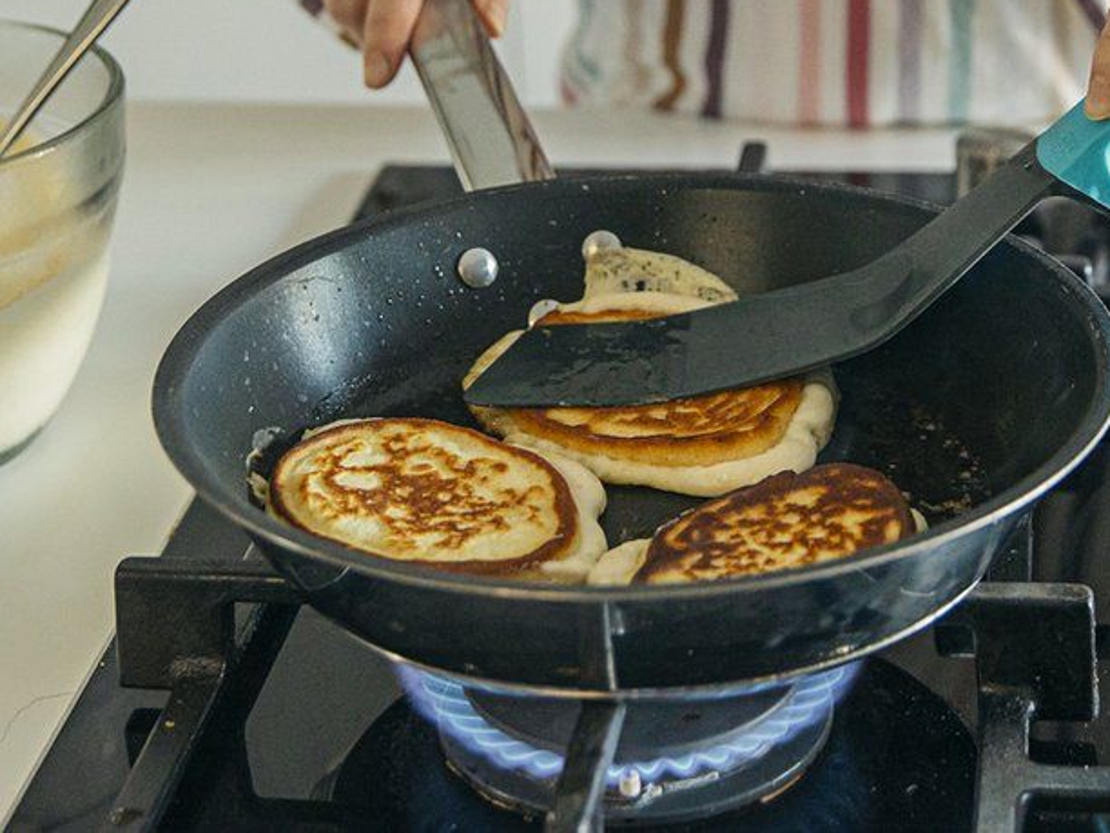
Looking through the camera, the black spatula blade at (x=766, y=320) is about 82cm away.
